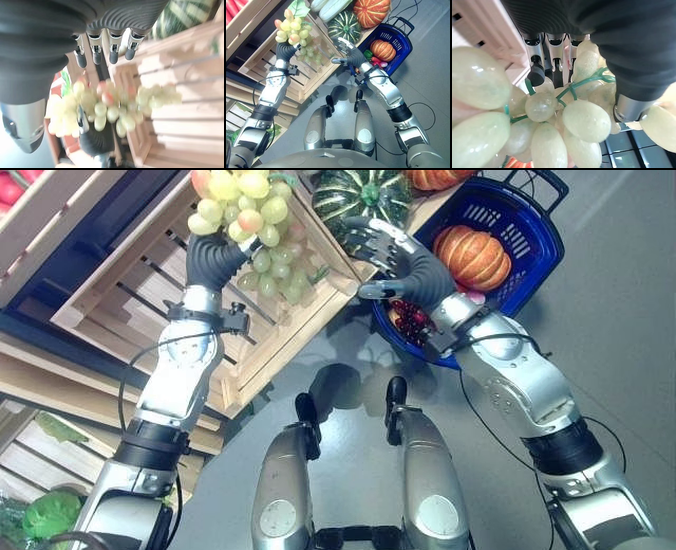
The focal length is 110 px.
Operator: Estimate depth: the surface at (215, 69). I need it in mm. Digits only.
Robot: 367
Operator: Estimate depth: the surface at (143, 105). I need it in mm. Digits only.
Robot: 180
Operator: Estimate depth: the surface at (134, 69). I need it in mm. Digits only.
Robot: 540
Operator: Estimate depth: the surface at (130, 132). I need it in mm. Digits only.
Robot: 474
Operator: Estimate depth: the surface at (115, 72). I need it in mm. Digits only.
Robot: 455
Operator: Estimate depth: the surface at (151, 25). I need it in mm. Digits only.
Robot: 97
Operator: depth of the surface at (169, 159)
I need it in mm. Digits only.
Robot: 455
